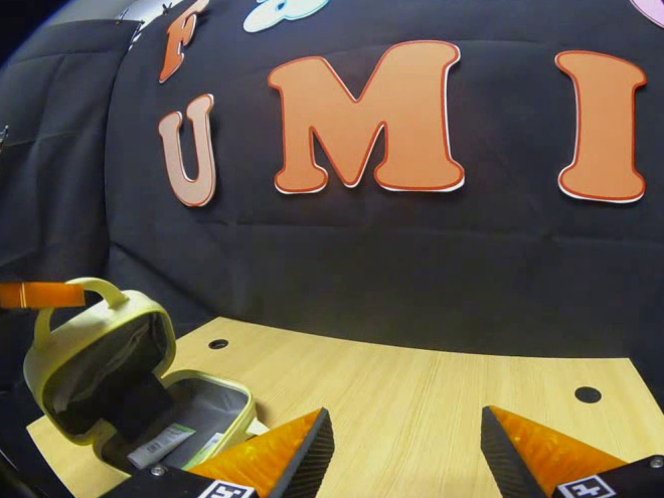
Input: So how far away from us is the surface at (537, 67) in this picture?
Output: 14.4 in
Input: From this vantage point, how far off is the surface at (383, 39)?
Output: 18.4 in
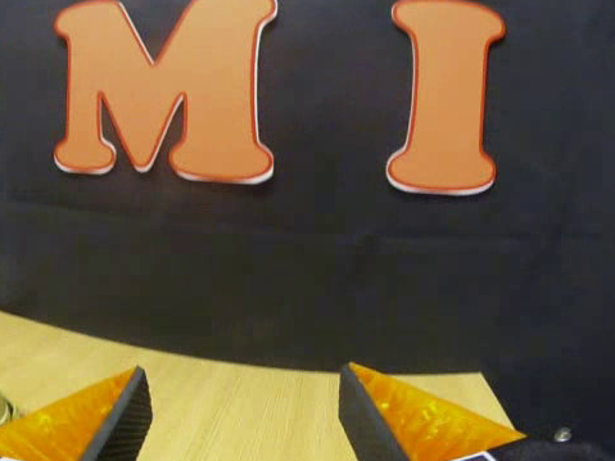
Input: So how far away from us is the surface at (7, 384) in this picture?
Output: 20.4 in
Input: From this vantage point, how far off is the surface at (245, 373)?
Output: 27.1 in
